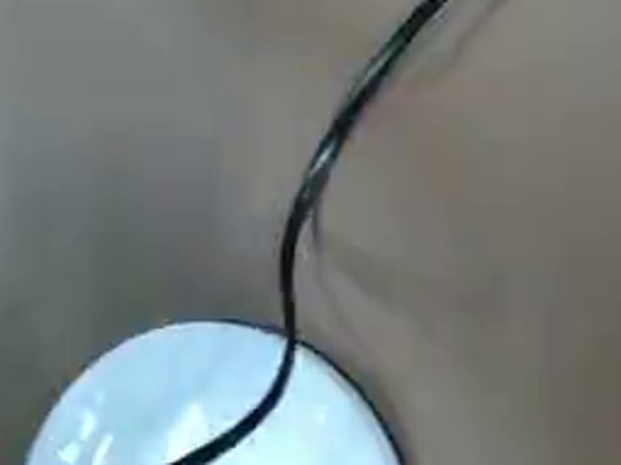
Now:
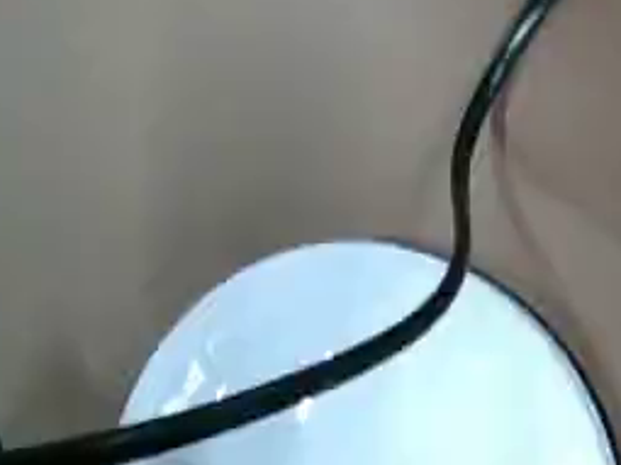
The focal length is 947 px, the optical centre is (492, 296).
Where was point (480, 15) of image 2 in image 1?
[301, 135]
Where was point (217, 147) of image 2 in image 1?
[93, 240]
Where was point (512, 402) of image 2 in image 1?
[327, 448]
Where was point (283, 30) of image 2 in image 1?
[144, 143]
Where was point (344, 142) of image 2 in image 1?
[196, 237]
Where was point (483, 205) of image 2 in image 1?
[306, 289]
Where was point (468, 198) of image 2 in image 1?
[294, 283]
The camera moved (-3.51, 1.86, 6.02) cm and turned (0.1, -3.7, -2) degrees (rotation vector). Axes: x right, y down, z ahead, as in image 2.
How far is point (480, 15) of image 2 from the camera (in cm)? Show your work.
Same point in image 1: (301, 135)
Lens distortion: small
Corrected for the turn = (301, 135) rotated by (-0.1, 3.7, 2) degrees = (370, 133)
Shift in y = 133 - 15 = 118 px
Pixels from centre = 133 - 296 = -163 px
Depth = (focal length · move down - pixels from centre · move ahead) / shift = (947 · 1.86 - (-163) · 6.02) / 118 = (1761.42 - (-981.26)) / 118 = 2742.68 / 118 = 23.2 cm
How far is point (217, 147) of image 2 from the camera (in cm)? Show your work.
Same point in image 1: (93, 240)
Lens distortion: small
Corrected for the turn = (93, 240) rotated by (-0.1, 3.7, 2) degrees = (165, 231)
Shift in y = 231 - 147 = 84 px
Pixels from centre = 231 - 296 = -65 px
Depth = (focal length · move down - pixels from centre · move ahead) / shift = (947 · 1.86 - (-65) · 6.02) / 84 = (1761.42 - (-391.3)) / 84 = 2152.72 / 84 = 25.6 cm
